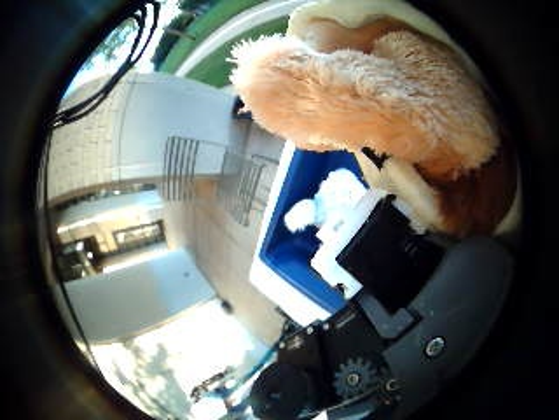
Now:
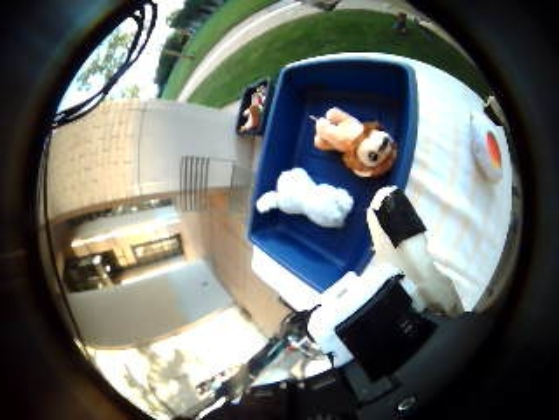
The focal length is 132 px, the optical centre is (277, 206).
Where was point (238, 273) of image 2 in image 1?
[221, 265]
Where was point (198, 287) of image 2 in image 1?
[180, 278]
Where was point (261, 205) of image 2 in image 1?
[294, 220]
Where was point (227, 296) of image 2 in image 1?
[210, 288]
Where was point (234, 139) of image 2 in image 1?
[229, 121]
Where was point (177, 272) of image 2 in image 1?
[159, 260]
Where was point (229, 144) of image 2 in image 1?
[223, 126]
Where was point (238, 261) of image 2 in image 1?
[222, 253]
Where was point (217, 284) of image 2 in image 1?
[199, 275]
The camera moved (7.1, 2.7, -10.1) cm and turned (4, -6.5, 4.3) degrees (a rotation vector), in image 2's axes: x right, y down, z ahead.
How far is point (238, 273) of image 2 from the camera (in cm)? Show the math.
Same point in image 1: (221, 265)
Lens distortion: too large to triangulate
Depth by eye ~ 228.0 cm
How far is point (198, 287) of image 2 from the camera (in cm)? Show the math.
Same point in image 1: (180, 278)
Lens distortion: too large to triangulate
Depth by eye ~ 284.7 cm
